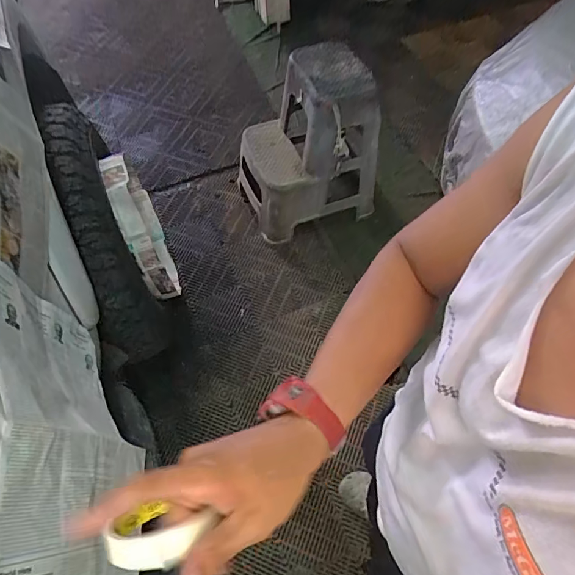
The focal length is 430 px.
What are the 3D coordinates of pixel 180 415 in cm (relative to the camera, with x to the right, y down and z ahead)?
(-36.7, 44.0, 148.5)

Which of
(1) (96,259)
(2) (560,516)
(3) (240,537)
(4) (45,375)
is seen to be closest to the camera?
(2) (560,516)

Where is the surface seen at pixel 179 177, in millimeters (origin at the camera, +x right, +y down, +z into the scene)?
(-530, -542, 2131)

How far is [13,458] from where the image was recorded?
17.34 inches

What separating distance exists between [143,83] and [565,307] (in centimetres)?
260.4

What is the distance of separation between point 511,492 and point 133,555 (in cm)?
25.0

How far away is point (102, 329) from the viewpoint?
3.549 ft

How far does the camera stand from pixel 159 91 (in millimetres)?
2369

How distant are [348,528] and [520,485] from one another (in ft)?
4.138

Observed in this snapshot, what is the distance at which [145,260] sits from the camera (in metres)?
1.285

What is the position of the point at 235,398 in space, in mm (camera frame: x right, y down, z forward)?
(-188, 404, 1580)

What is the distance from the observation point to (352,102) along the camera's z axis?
4.817 feet

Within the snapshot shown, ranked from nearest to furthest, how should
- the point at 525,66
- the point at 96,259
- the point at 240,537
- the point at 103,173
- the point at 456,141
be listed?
1. the point at 240,537
2. the point at 96,259
3. the point at 103,173
4. the point at 525,66
5. the point at 456,141

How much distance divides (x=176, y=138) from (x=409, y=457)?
2.185 meters

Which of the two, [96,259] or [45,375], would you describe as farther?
[96,259]

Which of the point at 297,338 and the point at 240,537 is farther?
the point at 297,338

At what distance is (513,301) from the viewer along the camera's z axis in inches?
10.93

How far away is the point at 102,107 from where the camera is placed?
7.480 feet

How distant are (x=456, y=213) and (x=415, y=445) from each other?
0.737 ft

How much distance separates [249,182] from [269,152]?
142 millimetres

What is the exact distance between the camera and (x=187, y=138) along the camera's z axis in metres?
2.261

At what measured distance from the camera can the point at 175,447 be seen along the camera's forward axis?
1.433 m

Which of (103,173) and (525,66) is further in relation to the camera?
(525,66)
